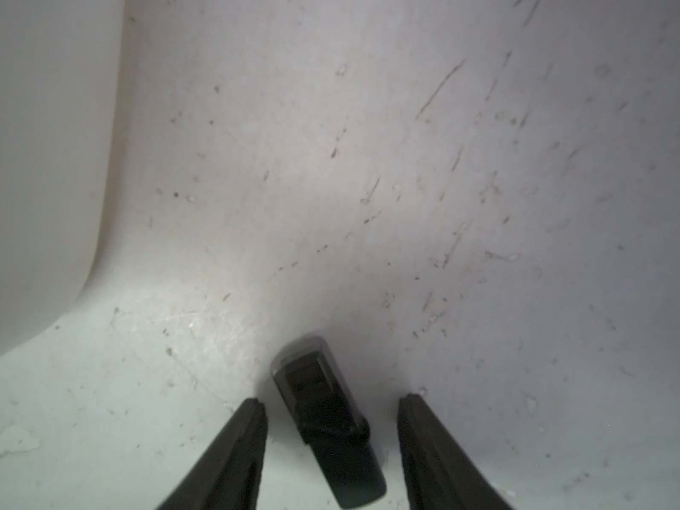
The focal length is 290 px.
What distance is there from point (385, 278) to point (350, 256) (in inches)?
0.50

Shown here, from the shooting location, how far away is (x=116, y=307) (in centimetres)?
9.1

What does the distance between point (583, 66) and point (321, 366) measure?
11.0 centimetres

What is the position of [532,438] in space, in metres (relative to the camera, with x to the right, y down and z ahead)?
(0.065, 0.058, 0.101)

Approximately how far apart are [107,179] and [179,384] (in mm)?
66

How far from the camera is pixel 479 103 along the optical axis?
0.08m

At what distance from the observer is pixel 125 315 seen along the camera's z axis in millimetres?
91

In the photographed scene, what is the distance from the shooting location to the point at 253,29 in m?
0.08

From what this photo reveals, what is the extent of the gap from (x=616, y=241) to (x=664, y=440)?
0.07 meters

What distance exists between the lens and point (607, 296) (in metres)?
0.09

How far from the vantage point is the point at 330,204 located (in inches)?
3.41

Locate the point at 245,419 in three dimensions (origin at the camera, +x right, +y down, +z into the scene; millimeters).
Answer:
(-28, 45, 83)

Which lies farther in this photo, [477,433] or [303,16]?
[477,433]

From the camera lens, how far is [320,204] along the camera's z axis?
87 mm

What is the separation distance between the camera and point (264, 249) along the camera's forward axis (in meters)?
0.09

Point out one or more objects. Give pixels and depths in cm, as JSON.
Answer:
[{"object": "table", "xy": [499, 176], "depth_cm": 8.6}, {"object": "usb flash drive", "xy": [312, 384], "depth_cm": 8.8}]
